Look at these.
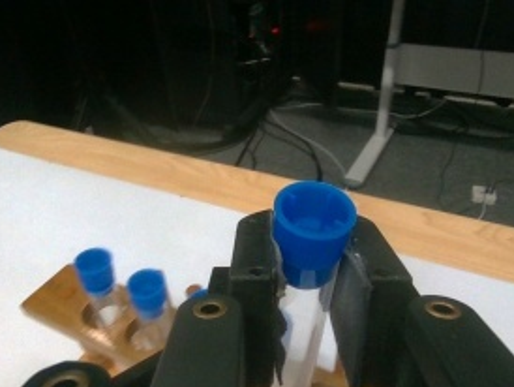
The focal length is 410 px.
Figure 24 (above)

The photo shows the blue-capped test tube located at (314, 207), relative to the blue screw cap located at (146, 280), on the right.
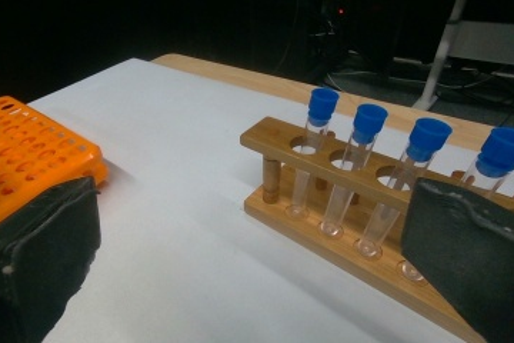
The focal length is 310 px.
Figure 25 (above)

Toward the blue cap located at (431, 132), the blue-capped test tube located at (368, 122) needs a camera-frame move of 23 millimeters to the right, 8 millimeters down and 18 millimeters back.
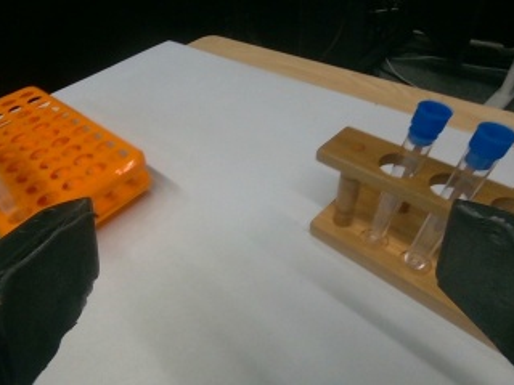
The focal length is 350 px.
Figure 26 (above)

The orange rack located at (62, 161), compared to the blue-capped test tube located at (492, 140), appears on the left side in the image.
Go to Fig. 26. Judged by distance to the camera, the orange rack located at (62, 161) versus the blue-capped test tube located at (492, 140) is farther.
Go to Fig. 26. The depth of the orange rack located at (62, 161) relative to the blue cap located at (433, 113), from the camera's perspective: farther.
